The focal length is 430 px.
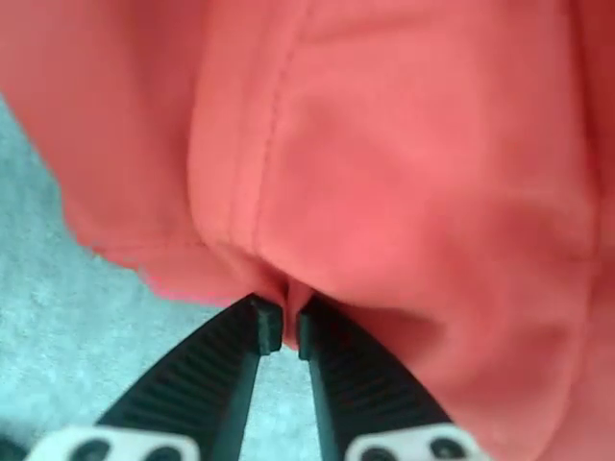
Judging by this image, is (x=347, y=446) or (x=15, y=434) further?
(x=15, y=434)

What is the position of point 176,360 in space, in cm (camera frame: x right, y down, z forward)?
(-3.1, 2.8, 9.4)

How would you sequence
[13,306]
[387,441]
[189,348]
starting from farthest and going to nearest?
1. [13,306]
2. [189,348]
3. [387,441]

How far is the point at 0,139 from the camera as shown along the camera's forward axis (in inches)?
3.92

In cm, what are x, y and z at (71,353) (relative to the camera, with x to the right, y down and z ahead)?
(-8.2, 4.1, 14.5)

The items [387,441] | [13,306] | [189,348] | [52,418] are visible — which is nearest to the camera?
[387,441]

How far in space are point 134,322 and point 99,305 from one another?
1.1 cm

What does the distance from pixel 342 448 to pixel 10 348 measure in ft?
0.418

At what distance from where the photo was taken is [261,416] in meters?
0.157

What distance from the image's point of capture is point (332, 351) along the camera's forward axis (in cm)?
10.2

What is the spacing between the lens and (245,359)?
0.321 ft

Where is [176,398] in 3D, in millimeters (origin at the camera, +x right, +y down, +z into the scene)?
(-28, 33, 85)

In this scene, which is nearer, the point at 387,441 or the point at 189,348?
the point at 387,441

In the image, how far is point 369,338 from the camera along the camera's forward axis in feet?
0.349

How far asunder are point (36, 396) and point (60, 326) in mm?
49

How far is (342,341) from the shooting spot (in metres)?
0.106

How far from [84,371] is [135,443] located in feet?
0.309

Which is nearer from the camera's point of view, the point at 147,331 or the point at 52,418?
the point at 147,331

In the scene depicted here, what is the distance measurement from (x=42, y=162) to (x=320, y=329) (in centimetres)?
7.7

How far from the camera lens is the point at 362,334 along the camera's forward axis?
108mm

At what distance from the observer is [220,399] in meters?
0.086

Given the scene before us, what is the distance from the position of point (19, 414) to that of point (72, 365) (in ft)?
0.171

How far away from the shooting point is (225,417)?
8.3cm
